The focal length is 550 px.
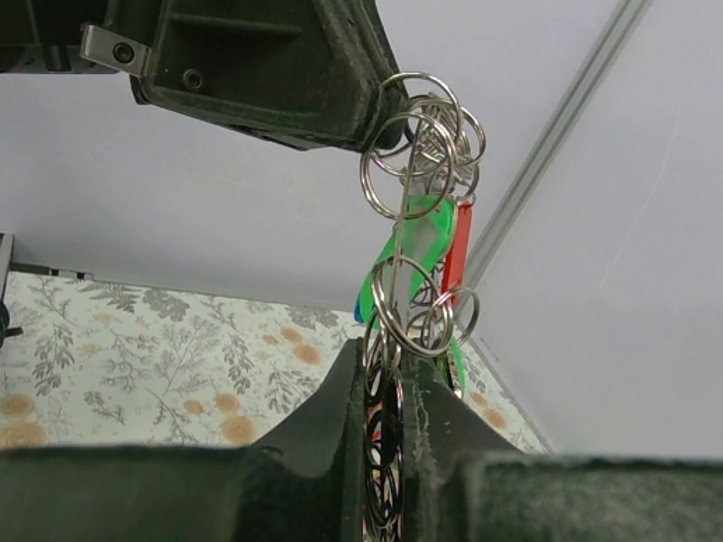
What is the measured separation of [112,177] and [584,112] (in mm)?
713

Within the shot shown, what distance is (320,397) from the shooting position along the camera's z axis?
4.02 inches

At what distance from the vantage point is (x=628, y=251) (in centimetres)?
77.8

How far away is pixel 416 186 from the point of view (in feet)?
0.489

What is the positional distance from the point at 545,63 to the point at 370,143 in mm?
821

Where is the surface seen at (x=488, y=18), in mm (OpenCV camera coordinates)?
(179, -356, 769)

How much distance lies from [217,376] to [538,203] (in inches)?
23.71

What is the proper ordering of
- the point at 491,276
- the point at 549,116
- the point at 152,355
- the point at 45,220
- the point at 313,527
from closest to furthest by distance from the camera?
the point at 313,527 → the point at 152,355 → the point at 45,220 → the point at 549,116 → the point at 491,276

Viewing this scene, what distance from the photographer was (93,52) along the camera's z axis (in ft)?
0.528

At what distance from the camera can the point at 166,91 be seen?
0.159 metres

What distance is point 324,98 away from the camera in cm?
12.8

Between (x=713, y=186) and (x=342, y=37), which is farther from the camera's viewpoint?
(x=713, y=186)

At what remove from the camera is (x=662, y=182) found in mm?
747

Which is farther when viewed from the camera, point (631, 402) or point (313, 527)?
point (631, 402)

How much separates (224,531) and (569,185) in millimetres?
935

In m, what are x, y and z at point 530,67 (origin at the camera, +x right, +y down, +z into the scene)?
(0.260, -0.313, 0.836)

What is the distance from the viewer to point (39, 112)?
2.139 feet
